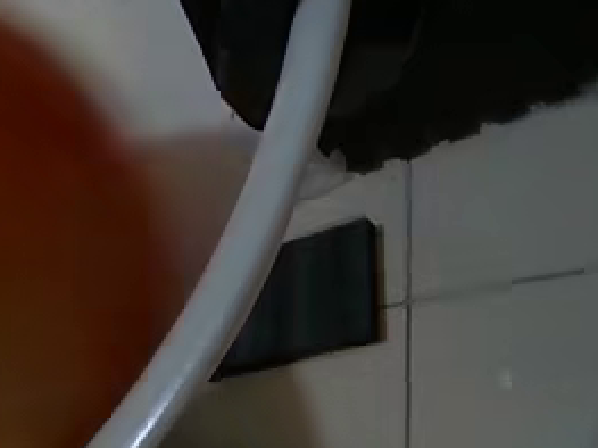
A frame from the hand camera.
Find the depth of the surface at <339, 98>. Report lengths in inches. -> around 3.2 in
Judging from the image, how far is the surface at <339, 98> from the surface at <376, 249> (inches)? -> around 35.4 in
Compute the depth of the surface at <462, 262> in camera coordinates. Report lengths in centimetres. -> around 91.8 cm
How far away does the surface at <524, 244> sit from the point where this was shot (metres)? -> around 0.893 m
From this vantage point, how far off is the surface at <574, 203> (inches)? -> around 34.7 in
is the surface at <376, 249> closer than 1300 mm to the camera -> yes
